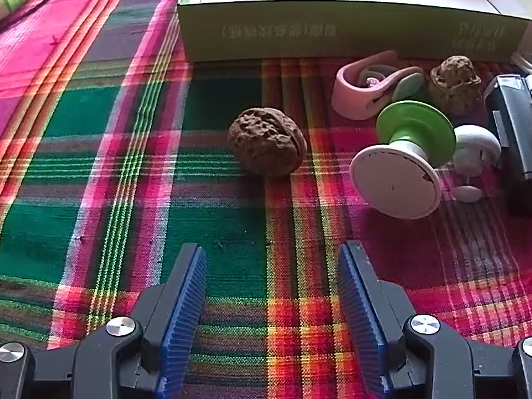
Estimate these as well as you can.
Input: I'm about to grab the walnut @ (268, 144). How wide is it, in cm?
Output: 2.9
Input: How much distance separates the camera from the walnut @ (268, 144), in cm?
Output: 13.7
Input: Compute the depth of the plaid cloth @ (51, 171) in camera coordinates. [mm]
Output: 155
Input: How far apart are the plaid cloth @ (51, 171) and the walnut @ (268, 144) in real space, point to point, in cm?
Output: 10.2
